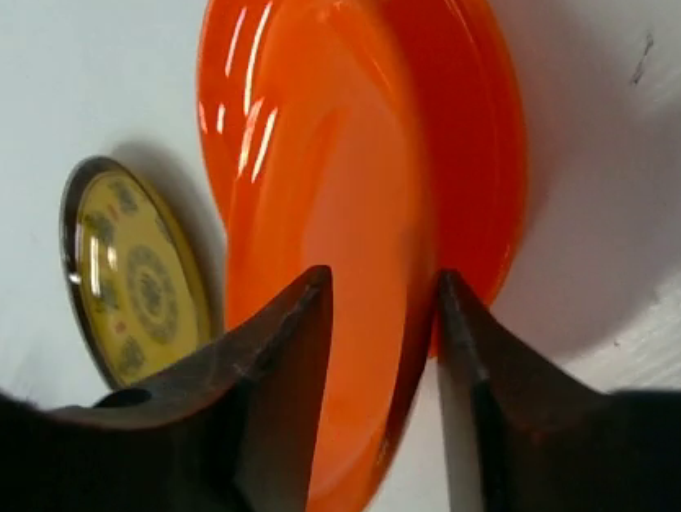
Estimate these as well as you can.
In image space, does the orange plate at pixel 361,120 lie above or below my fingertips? above
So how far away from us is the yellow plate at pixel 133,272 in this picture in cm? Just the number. 36
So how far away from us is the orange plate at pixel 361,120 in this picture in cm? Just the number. 18
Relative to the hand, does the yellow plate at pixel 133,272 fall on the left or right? left
